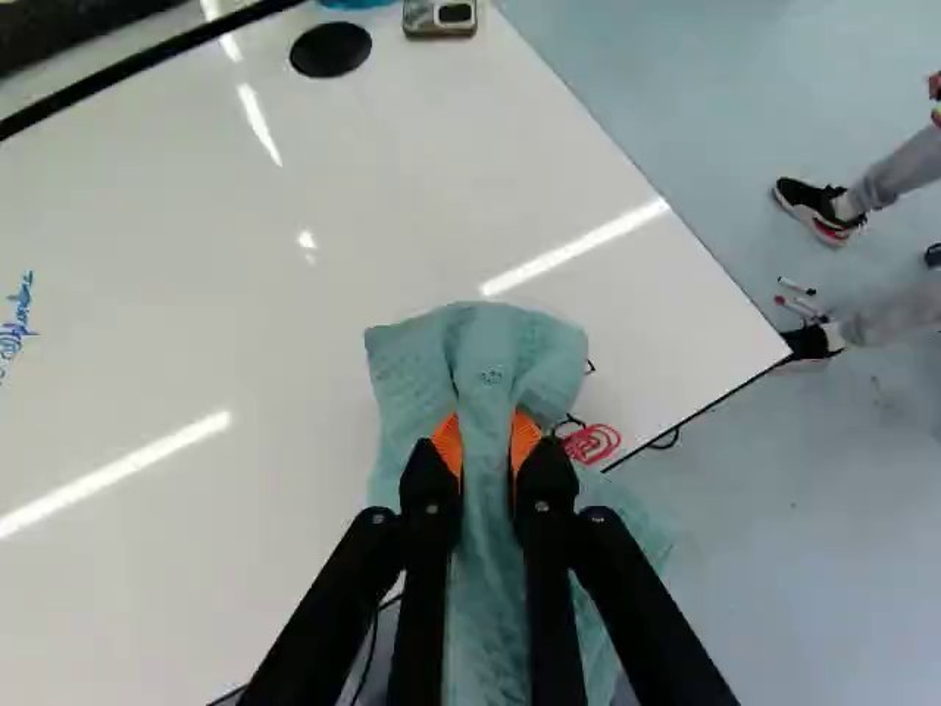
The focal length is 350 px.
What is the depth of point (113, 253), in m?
0.305
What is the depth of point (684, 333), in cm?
28.2
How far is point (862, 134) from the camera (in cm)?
135.6
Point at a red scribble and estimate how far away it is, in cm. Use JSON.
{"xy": [591, 443], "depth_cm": 25.9}
